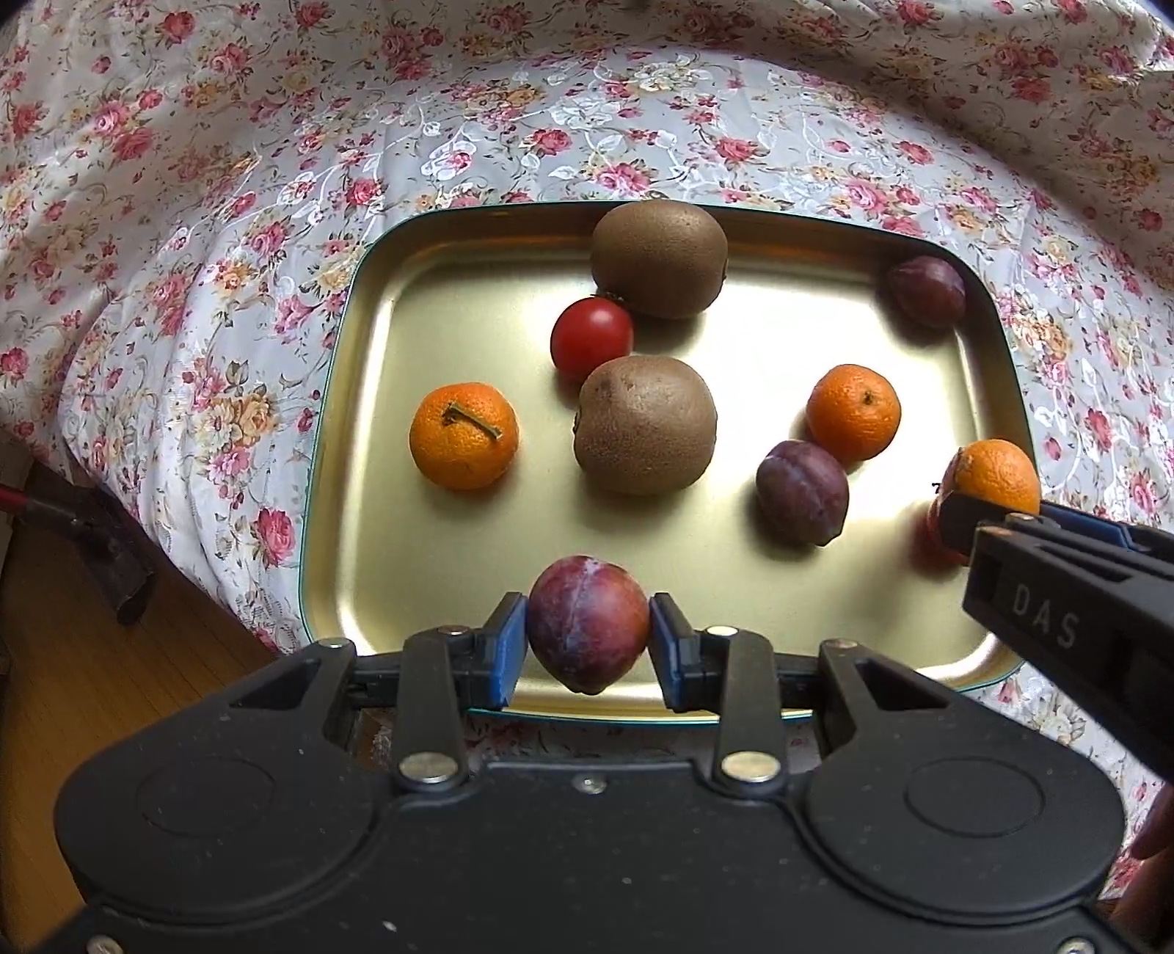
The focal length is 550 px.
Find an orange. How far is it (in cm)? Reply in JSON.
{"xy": [462, 439], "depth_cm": 20.1}
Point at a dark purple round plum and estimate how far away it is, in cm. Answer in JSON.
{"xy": [800, 485], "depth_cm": 19.4}
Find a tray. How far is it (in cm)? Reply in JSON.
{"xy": [462, 293], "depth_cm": 25.1}
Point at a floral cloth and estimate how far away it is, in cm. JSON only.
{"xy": [202, 173], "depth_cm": 29.6}
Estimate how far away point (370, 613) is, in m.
0.217
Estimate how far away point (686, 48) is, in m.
0.305
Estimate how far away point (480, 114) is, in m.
0.296
